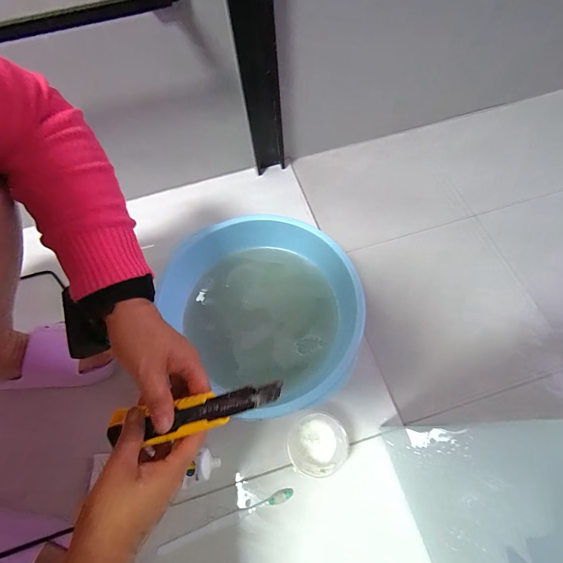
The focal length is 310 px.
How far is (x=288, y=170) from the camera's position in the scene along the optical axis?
0.661 m

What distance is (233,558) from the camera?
389mm

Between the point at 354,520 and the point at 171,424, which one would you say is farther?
the point at 354,520

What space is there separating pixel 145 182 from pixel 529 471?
790 mm

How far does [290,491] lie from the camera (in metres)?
0.409

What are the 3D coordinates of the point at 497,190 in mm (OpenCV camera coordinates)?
(452, -190, 642)

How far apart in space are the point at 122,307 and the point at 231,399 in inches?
4.89

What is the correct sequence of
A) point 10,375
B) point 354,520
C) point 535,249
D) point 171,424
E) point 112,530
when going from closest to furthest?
point 112,530, point 171,424, point 354,520, point 10,375, point 535,249

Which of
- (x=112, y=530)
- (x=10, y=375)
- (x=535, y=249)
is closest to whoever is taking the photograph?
(x=112, y=530)

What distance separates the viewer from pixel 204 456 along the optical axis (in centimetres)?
41.4

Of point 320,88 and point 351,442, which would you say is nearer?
point 351,442

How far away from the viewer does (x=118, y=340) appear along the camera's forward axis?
0.263 m

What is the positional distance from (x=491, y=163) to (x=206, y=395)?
75.0cm

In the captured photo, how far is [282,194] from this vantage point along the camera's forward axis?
63.6 centimetres

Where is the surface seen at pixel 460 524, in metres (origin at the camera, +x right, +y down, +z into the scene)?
(0.226, 0.308, 0.387)

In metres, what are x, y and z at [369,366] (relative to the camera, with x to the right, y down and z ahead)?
(0.134, 0.130, 0.467)

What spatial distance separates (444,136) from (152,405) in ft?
2.614

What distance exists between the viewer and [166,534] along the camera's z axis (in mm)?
398

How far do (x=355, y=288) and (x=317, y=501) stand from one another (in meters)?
0.292

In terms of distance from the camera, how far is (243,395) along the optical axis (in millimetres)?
267

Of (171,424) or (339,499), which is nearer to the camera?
(171,424)

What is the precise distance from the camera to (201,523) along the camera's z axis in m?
0.403

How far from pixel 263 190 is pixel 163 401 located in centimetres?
48.2
